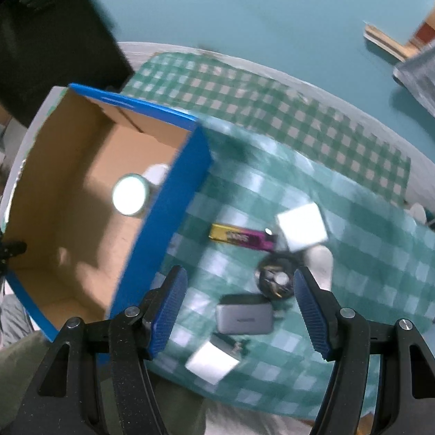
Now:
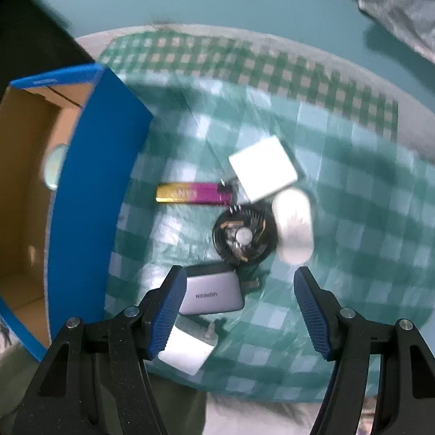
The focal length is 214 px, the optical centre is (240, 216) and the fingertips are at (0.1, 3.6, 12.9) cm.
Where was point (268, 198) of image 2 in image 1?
[302, 251]
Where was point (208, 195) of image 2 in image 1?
[255, 241]
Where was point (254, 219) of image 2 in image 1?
[290, 266]
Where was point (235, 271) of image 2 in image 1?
[270, 303]
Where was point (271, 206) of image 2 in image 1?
[303, 257]
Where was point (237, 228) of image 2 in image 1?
[277, 271]
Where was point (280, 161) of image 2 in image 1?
[315, 222]
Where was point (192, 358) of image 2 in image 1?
[218, 370]
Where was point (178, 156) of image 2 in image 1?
[232, 203]
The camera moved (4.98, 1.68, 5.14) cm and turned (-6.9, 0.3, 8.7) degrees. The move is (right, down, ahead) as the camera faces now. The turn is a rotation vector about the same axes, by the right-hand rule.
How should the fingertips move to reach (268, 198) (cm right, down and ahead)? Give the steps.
In image 1: (302, 251)
Lens distortion: small
With the camera's turn undone = (302, 251) rotated by (6.9, -0.3, -8.7) degrees = (303, 215)
Disparity in x = 303 - 268 = 35 px
Pixels from centre = 303 - 240 = 63 px
Depth = (focal length * move right - pixels from centre * move ahead) / disparity = (214 * 4.98 - 63 * 5.14) / 35 = (1065.72 - 323.82) / 35 = 741.9 / 35 = 21.2 cm
Right of the camera = (x - centre x) * depth / focal length = (268 - 240) * 21.2 / 214 = 2.8 cm
Down from the camera = (y - centre y) * depth / focal length = (198 - 216) * 21.2 / 214 = -1.8 cm
From the fingertips = (right, down, depth) - fingertips = (2.8, -1.8, 21.2) - (0.1, 3.6, 12.9) = (2.7, -5.4, 8.3) cm
Would the fingertips close on that exact spot? no
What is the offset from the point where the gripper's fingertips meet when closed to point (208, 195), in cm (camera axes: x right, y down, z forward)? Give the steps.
In image 1: (255, 241)
Lens distortion: small
With the camera's turn undone = (255, 241) rotated by (6.9, -0.3, -8.7) degrees = (255, 213)
Disparity in x = 255 - 208 = 47 px
Pixels from centre = 255 - 240 = 15 px
Depth = (focal length * move right - pixels from centre * move ahead) / disparity = (214 * 4.98 - 15 * 5.14) / 47 = (1065.72 - 77.1) / 47 = 988.62 / 47 = 21.0 cm
Right of the camera = (x - centre x) * depth / focal length = (208 - 240) * 21.0 / 214 = -3.1 cm
Down from the camera = (y - centre y) * depth / focal length = (195 - 216) * 21.0 / 214 = -2.1 cm
From the fingertips = (right, down, depth) - fingertips = (-3.1, -2.1, 21.0) - (0.1, 3.6, 12.9) = (-3.2, -5.7, 8.1) cm
Would the fingertips close on that exact spot? no
